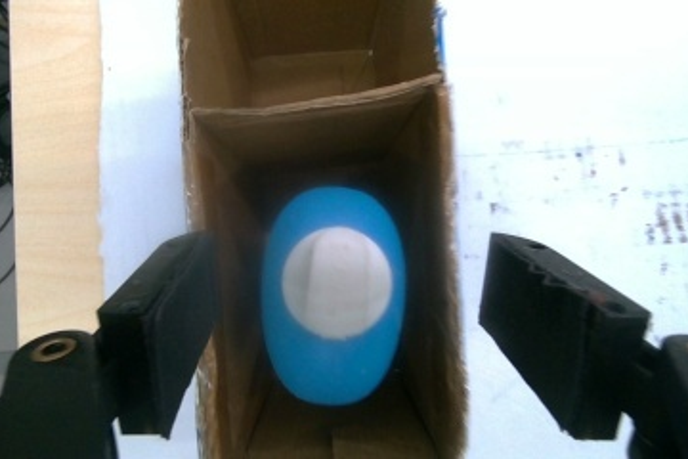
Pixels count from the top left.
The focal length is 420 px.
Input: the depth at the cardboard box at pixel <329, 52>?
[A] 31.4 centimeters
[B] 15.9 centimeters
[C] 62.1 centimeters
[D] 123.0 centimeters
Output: A
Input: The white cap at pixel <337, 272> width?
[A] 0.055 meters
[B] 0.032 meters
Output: B
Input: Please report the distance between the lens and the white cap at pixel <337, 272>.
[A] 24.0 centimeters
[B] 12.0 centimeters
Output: B
